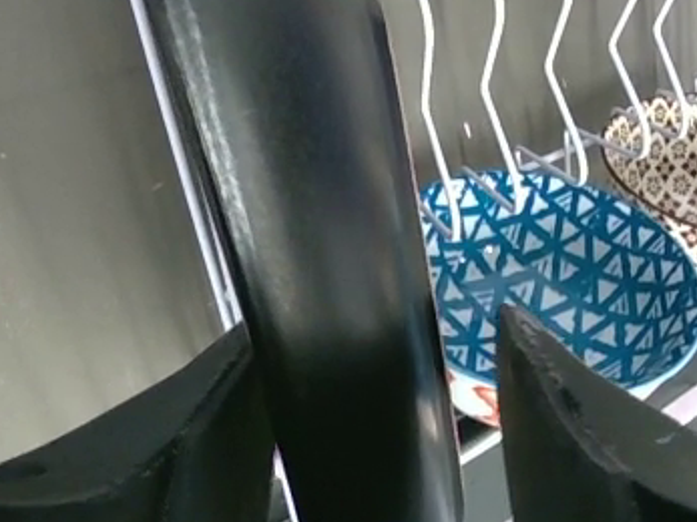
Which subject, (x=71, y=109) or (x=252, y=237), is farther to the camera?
(x=71, y=109)

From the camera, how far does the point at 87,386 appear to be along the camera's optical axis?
287 mm

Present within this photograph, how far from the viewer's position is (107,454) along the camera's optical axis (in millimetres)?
82

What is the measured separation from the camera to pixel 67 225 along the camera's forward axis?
267 millimetres

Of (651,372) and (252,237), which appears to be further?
(651,372)

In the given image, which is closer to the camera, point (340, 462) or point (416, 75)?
point (340, 462)

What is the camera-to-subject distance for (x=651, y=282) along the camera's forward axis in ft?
0.96

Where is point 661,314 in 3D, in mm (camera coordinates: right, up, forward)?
(112, -19, 277)

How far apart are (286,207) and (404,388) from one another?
3.4cm

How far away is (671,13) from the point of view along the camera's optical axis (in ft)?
1.30

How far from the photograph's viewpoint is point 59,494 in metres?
0.07

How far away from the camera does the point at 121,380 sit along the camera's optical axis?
0.29 meters

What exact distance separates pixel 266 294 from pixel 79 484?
2.6 cm

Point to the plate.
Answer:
(312,203)

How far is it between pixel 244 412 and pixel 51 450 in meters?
0.03

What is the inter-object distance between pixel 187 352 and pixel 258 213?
23.3cm

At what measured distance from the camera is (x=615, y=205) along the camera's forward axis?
31.1 cm

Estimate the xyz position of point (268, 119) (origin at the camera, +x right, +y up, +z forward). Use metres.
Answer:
(-0.008, 0.014, 0.080)
